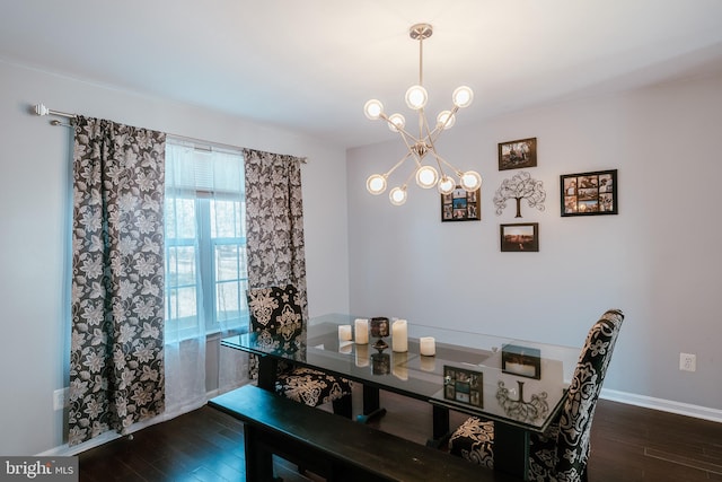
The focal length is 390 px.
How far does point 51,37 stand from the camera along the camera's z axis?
2066 millimetres

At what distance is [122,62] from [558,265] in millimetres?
3482

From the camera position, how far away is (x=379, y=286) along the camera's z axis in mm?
4402

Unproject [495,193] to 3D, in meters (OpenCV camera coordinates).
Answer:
(1.23, -0.43, 3.57)

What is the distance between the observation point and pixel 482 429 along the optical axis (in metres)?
1.84

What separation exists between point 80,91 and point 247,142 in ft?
4.24

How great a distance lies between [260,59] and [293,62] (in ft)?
0.66

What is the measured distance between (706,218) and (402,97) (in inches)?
90.7

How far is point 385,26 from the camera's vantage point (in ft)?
6.57

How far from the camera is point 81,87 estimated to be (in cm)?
259

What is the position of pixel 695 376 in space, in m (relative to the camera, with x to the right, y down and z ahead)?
(2.38, 0.96, 2.78)

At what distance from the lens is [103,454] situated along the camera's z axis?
2.51 meters

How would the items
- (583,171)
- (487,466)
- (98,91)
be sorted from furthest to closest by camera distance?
(583,171) → (98,91) → (487,466)

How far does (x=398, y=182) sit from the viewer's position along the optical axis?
4.22 metres

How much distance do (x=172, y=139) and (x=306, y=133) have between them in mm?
1406

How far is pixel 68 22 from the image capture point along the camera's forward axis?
6.32 ft

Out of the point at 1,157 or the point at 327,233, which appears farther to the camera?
the point at 327,233

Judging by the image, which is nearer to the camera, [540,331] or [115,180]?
[115,180]

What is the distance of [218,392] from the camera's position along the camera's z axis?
11.0 ft

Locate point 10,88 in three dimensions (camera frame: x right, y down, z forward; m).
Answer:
(-2.08, -0.90, 2.32)

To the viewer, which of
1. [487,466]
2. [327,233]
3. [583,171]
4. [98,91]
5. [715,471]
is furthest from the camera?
[327,233]

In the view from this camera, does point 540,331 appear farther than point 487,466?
Yes

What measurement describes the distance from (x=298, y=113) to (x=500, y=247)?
7.08 ft
